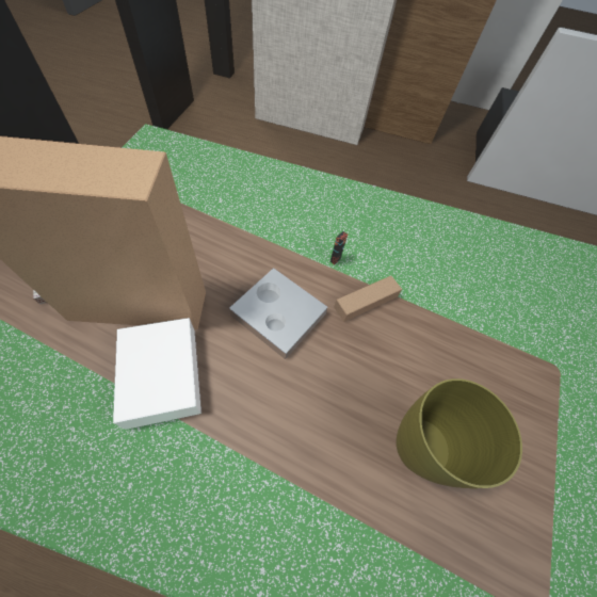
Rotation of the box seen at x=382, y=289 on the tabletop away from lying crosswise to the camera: 28°
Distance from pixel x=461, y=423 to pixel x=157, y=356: 29.4 centimetres
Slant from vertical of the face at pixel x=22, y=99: 0°
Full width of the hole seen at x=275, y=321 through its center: 2.2 centimetres
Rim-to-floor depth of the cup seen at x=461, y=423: 8.9 centimetres
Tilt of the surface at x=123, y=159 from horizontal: 0°
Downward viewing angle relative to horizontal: 58°
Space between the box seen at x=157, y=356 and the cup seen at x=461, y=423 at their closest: 18.3 centimetres
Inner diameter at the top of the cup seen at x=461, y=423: 7.4 centimetres
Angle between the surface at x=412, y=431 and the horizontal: 87°
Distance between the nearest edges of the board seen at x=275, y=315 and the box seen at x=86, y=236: 3.3 centimetres
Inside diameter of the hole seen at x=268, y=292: 2.8 centimetres
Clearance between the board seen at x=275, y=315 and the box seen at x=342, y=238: 6.6 centimetres
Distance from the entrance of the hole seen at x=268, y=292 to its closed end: 1.5 centimetres
